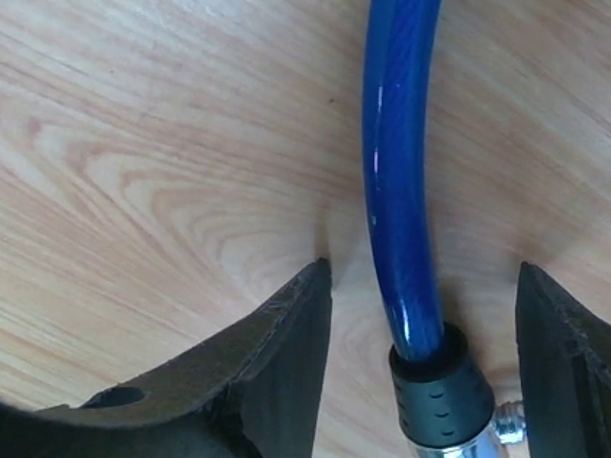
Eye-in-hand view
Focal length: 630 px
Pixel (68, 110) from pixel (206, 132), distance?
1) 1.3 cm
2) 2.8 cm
2
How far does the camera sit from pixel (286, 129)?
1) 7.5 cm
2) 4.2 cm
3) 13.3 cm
3
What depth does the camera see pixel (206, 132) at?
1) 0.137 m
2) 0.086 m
1
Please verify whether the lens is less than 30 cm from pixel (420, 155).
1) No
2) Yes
2
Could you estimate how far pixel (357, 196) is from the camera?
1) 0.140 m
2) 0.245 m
1
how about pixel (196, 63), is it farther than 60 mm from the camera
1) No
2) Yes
2
